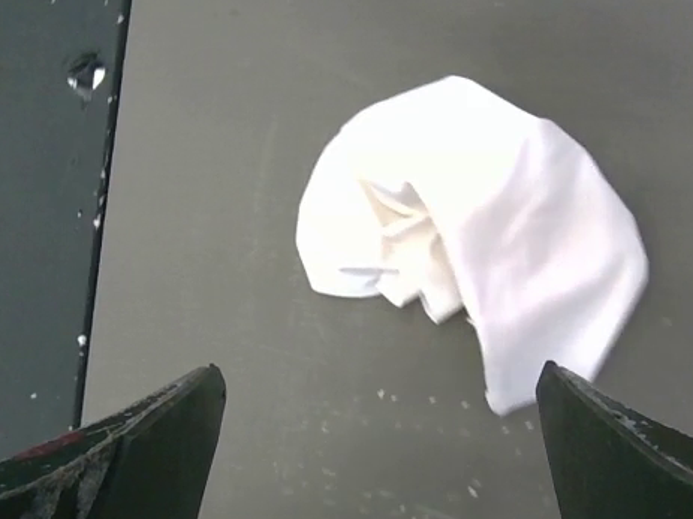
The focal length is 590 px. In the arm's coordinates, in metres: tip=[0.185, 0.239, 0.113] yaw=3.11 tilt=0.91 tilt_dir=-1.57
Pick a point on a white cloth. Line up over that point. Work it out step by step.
White cloth: pixel (452, 201)
Spot straight below the gripper: (392, 359)
Offset right in the image ≈ 0.021 m
Offset up in the image ≈ 0.057 m
Image right, in the arm's axes = (cos(yaw), sin(yaw)) = (cos(3.11), sin(3.11)) = (-1.000, 0.032)
Image up, in the arm's axes = (-sin(yaw), cos(yaw)) = (-0.032, -1.000)
Move = offset right · image right + offset up · image up = 0.021 · (-1.000, 0.032) + 0.057 · (-0.032, -1.000) = (-0.023, -0.056) m
Target = tip + move = (0.185, 0.239) + (-0.023, -0.056) = (0.162, 0.183) m
Length of the move = √((-0.023)² + (-0.056)²) = 0.061 m
Lined up to begin with (within 0.02 m)? 0.061 ≥ 0.02, so no
